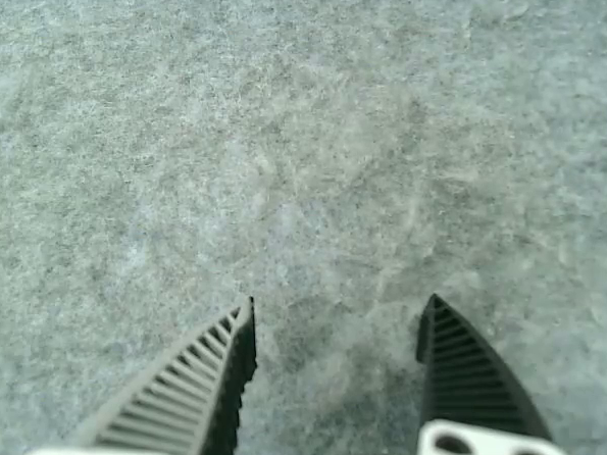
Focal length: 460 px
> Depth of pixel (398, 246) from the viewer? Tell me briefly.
Relative to the camera, pixel (398, 246) sits at a depth of 16.5 centimeters.
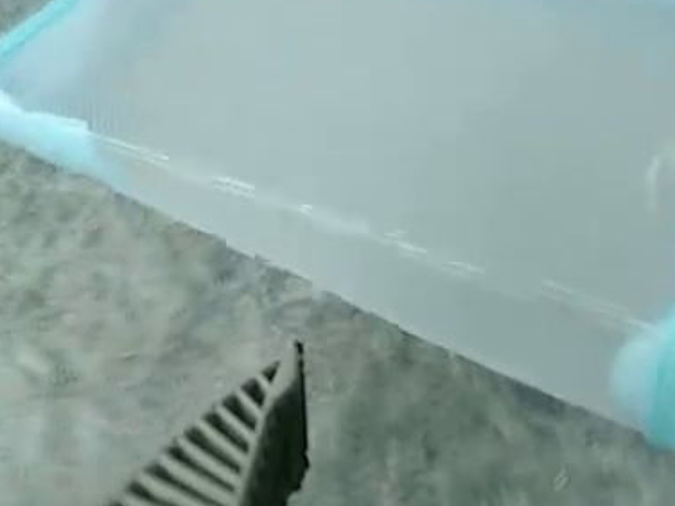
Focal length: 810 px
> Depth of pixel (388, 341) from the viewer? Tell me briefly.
Relative to the camera, pixel (388, 341) sits at a depth of 21.4 centimeters.
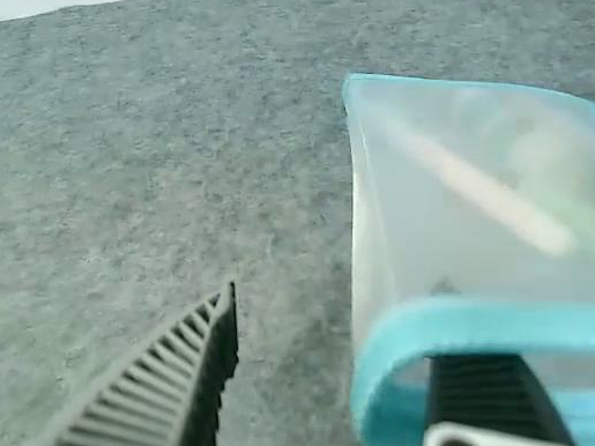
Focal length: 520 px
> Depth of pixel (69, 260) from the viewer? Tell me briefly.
Relative to the camera, pixel (69, 260) sits at a depth of 24.9 centimeters.
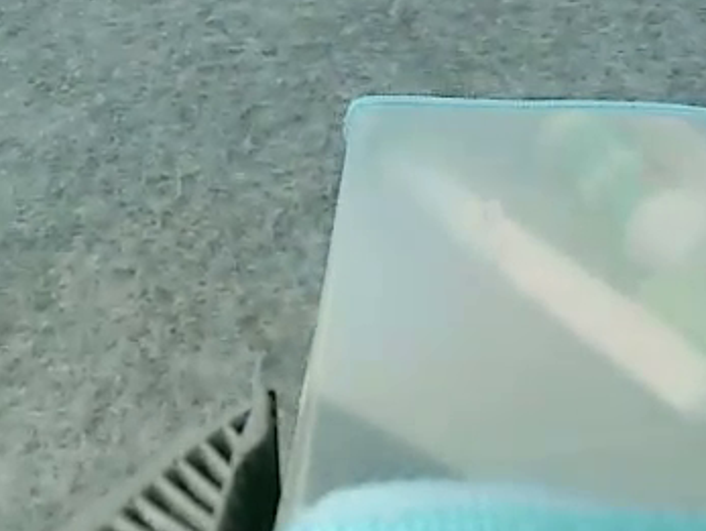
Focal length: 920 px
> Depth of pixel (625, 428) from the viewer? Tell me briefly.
Relative to the camera, pixel (625, 428) sits at a depth of 19.3 centimeters.
